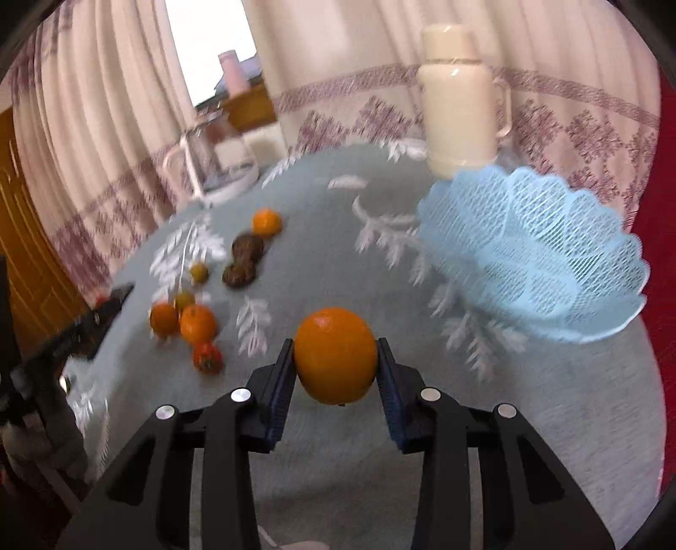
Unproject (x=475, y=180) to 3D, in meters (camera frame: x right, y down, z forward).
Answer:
(0.147, -0.104, 0.232)

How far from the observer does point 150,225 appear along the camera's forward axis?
31.70 inches

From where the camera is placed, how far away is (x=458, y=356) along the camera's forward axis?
15.9 cm

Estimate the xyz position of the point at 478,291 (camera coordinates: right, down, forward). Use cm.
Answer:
(11.3, 0.9, 18.4)

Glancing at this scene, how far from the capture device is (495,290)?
184 mm

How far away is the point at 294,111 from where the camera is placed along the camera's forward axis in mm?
527

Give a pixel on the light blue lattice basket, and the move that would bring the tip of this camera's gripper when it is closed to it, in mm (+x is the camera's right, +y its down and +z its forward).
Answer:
[532,250], offset (195, -65, 74)

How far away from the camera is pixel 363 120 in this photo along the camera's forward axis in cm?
54.2

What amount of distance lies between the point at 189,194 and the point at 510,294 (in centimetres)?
58.7

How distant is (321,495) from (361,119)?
2.196 ft

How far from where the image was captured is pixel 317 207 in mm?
358

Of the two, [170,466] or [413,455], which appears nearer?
[170,466]

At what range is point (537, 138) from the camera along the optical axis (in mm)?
390

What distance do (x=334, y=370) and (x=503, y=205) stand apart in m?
0.256

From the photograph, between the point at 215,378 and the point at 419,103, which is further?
the point at 419,103

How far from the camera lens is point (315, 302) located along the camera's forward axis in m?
0.231

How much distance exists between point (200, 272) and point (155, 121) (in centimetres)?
65.1

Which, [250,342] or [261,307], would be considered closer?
[250,342]
